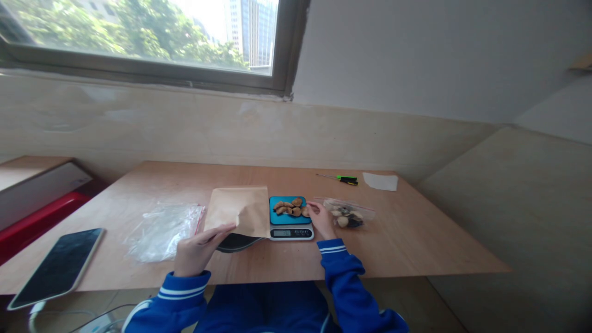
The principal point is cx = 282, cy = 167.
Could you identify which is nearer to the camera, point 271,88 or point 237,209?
point 237,209

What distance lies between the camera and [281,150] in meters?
0.631

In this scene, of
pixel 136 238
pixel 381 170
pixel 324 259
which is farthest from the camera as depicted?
pixel 381 170

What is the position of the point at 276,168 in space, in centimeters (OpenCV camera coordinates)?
(-2.9, 0.9, 70.3)

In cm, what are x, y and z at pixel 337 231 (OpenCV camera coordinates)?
(17.0, 26.3, 45.4)

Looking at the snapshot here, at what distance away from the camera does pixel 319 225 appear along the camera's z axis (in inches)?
14.87

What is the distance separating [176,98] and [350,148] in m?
0.676

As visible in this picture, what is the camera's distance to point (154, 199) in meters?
0.476

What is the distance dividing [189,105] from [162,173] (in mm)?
370

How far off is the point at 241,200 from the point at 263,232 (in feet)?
0.411

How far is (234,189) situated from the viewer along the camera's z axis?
48.1cm

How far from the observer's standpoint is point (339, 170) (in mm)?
725

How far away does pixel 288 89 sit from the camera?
46.5cm

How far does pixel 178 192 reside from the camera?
521 millimetres

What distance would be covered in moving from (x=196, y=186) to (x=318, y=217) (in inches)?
18.33

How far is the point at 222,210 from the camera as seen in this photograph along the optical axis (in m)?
0.387

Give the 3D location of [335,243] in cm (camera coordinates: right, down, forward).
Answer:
(12.2, 23.6, 34.4)

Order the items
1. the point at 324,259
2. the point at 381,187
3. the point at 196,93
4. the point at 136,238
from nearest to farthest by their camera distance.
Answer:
the point at 324,259
the point at 136,238
the point at 196,93
the point at 381,187

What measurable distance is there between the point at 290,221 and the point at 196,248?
0.261 meters

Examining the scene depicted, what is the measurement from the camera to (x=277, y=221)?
0.440 metres

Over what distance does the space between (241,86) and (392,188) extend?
31.17 inches

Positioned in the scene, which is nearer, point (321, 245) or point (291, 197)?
point (321, 245)

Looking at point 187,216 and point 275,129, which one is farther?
point 275,129
